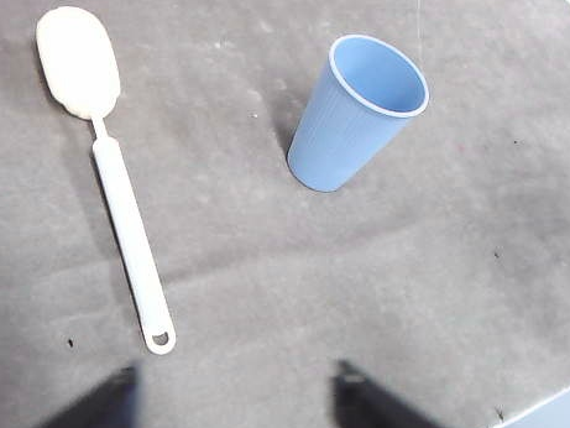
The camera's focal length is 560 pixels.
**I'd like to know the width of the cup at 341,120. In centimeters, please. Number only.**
7.0

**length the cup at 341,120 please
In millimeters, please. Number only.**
120

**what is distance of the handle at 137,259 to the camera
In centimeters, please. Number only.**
37.0

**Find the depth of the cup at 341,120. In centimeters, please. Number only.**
40.9

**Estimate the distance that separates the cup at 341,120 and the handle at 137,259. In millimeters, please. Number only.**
179

